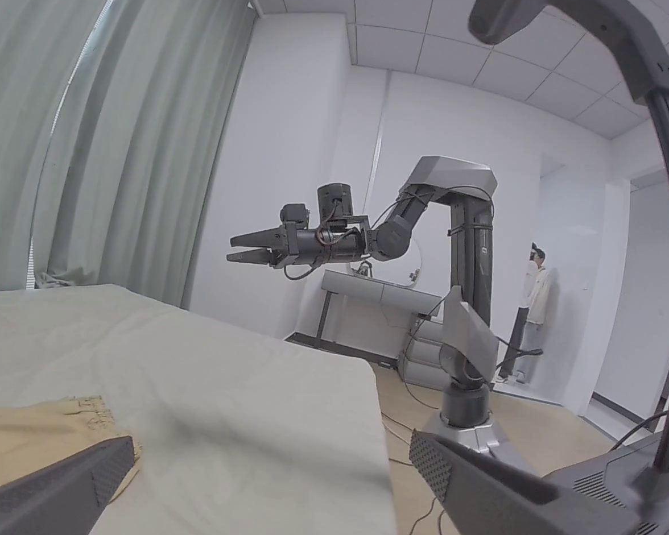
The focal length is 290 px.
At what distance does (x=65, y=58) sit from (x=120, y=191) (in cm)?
76.5

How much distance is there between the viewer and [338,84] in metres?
2.496

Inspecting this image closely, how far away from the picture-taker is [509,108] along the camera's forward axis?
2779mm

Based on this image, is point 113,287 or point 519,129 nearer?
point 113,287

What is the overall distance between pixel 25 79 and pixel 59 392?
119.2cm

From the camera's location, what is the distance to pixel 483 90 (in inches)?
110.20

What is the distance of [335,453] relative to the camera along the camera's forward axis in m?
0.521

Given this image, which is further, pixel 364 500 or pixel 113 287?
pixel 113 287

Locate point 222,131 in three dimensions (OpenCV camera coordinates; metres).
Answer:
(-0.863, -1.130, 2.172)

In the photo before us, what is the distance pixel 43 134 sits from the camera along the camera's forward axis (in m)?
0.771

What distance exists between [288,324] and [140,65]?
2.147 meters

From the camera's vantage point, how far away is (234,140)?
217.8 centimetres

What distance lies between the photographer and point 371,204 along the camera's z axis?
2872mm

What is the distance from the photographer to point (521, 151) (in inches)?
109.36

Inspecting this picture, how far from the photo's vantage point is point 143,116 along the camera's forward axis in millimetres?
1335

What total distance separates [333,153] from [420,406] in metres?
2.320

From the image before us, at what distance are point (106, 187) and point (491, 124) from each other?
336.1 cm

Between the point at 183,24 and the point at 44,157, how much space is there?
1229 mm

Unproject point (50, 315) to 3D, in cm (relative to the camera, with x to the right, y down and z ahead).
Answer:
(-92.0, 14.6, 67.8)

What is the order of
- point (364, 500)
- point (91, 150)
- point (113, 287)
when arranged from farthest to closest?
point (113, 287)
point (91, 150)
point (364, 500)

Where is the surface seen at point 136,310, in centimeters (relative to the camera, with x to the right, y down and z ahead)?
(-83.7, 17.5, 106.8)

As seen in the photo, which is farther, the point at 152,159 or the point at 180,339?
the point at 152,159

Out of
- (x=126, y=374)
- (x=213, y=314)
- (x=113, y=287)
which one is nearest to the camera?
(x=126, y=374)
